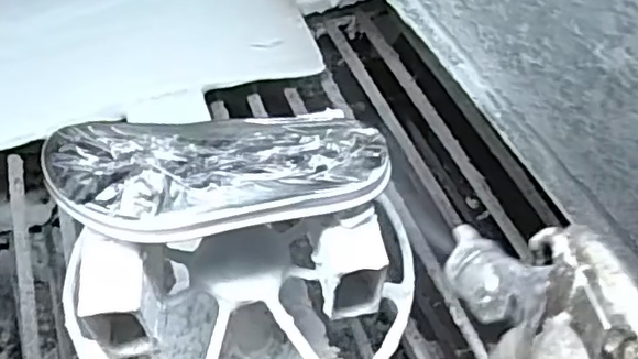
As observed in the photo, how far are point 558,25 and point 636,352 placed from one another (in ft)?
1.708

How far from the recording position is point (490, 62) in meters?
0.833

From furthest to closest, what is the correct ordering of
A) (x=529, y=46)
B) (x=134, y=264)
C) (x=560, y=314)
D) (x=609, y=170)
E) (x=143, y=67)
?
(x=143, y=67)
(x=529, y=46)
(x=609, y=170)
(x=134, y=264)
(x=560, y=314)

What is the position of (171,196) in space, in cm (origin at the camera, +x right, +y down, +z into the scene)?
(-9.9, 1.1, 43.4)

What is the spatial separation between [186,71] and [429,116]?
0.410 meters

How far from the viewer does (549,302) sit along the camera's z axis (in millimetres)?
292

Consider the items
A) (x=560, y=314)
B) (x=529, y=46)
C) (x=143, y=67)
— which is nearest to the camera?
(x=560, y=314)

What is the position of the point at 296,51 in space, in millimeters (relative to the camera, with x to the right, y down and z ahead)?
(-38, -217, 1099)

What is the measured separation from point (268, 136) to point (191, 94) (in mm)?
572

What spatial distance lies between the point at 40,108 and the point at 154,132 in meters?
0.651

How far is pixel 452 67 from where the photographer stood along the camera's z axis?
2.913 feet

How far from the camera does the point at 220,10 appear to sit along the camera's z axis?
113.1cm

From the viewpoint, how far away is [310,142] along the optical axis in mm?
463

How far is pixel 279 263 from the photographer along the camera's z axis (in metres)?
0.531

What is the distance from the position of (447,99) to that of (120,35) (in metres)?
0.558

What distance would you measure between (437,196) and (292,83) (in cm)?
34.0

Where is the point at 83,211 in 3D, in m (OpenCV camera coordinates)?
(-0.155, 0.021, 0.425)

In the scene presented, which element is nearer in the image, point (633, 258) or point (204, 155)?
point (204, 155)

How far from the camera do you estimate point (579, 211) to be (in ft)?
2.403

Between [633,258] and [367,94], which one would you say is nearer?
[633,258]

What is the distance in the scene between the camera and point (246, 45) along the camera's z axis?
42.82 inches

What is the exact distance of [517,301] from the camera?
0.312m

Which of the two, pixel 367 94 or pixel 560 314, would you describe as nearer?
pixel 560 314
